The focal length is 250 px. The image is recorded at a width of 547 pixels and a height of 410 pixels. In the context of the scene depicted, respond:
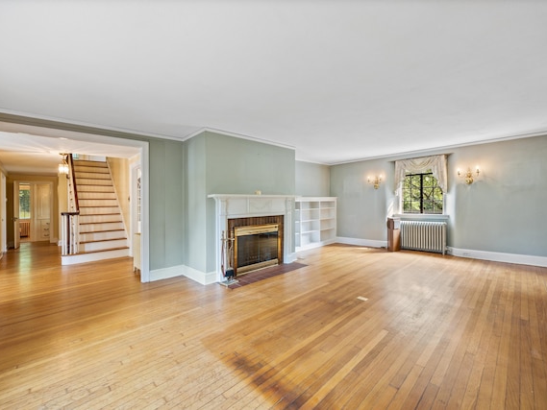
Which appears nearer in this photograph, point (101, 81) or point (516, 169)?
point (101, 81)

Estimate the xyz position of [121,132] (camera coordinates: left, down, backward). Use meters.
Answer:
(2.54, -1.21, -4.25)

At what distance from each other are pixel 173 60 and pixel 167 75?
12.8 inches

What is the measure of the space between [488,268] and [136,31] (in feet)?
21.5

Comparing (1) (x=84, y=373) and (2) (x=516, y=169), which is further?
(2) (x=516, y=169)

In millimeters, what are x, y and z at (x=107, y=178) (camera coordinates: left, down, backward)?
(5079, -821, -7771)

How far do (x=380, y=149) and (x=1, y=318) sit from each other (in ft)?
23.6

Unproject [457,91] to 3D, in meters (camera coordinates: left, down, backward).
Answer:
(-2.14, -1.32, -2.83)

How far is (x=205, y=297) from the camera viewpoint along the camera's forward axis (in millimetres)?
3637

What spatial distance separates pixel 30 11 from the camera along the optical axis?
5.35ft

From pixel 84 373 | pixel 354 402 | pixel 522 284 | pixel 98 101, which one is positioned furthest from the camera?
pixel 522 284

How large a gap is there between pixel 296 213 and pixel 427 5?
18.5 feet

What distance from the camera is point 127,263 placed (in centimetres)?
567

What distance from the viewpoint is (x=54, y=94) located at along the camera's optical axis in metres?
2.89

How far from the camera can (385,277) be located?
172 inches

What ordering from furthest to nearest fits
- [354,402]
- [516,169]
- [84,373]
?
[516,169]
[84,373]
[354,402]

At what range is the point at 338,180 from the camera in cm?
826

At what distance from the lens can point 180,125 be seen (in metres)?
4.05

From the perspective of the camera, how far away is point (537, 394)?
5.57 ft

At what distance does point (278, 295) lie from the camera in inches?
143

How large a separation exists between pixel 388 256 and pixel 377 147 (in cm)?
266

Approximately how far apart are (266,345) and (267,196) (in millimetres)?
2918

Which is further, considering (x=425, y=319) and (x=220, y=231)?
(x=220, y=231)
